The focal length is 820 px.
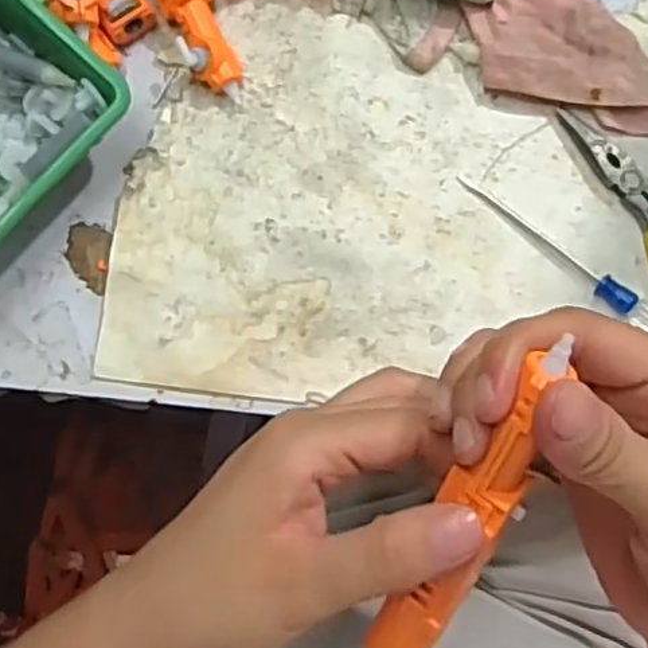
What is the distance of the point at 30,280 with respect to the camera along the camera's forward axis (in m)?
0.359

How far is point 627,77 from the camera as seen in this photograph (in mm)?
349

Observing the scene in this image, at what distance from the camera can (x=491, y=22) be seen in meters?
0.355

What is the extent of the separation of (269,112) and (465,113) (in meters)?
0.088

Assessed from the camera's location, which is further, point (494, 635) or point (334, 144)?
point (494, 635)

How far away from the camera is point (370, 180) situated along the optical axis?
0.359 meters

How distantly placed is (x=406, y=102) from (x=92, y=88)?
0.136 metres

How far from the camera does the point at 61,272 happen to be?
1.177 ft

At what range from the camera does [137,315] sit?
355 millimetres

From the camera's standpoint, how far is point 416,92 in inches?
14.28

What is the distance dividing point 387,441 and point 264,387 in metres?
0.110

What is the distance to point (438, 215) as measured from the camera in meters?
0.357

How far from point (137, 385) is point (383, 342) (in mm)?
106

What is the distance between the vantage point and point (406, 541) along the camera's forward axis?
22.5cm

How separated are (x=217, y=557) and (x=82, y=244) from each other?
0.173 meters

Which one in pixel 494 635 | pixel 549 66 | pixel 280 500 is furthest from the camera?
pixel 494 635

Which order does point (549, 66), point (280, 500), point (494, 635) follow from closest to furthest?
point (280, 500) < point (549, 66) < point (494, 635)

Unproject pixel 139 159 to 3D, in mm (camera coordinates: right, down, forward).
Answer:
(-82, -74, 362)

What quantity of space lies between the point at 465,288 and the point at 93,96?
0.176 metres

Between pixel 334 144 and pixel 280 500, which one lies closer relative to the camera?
pixel 280 500

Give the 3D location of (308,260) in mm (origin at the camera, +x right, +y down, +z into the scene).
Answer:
(-7, -28, 356)

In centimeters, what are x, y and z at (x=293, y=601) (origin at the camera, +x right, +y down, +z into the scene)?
(-0.8, 7.7, 23.4)

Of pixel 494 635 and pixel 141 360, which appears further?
pixel 494 635
